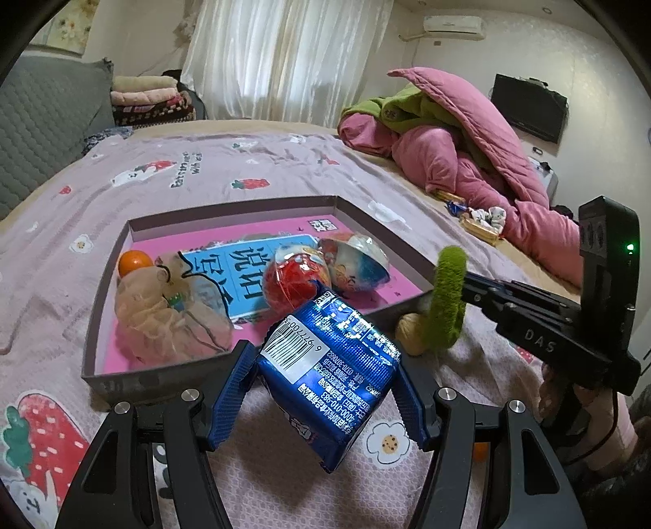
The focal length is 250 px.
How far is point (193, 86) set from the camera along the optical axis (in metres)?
1.670

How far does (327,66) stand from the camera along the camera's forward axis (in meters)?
2.101

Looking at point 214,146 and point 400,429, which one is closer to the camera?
point 400,429

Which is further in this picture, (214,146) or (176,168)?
(214,146)

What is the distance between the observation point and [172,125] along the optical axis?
1056 mm

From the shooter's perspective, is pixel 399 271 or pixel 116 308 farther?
pixel 399 271

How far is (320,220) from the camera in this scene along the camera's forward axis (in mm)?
349

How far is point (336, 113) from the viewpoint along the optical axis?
2577mm

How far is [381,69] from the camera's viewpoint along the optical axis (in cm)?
228.5

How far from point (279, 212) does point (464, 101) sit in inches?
27.43

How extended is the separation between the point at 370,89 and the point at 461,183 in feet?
9.357

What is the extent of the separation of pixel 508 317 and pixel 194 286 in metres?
0.209

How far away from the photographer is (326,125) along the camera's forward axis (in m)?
2.643

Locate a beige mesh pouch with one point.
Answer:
(163,313)

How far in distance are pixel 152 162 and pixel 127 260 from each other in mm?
461

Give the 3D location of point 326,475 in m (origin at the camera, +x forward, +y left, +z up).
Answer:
(0.114, -0.003, -0.115)

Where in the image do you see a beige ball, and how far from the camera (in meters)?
(410, 332), 0.185 meters

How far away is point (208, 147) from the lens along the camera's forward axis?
59.1 centimetres

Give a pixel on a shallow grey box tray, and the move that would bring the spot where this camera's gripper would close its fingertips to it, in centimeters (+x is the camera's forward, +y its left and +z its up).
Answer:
[134, 385], offset (-2.4, 10.9, -2.7)

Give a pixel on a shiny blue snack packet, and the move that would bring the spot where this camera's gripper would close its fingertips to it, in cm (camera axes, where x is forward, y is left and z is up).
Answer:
[332, 362], offset (-3.6, -0.4, 0.2)

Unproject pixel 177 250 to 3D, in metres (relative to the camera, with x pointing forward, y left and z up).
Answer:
(0.252, 0.164, 0.033)
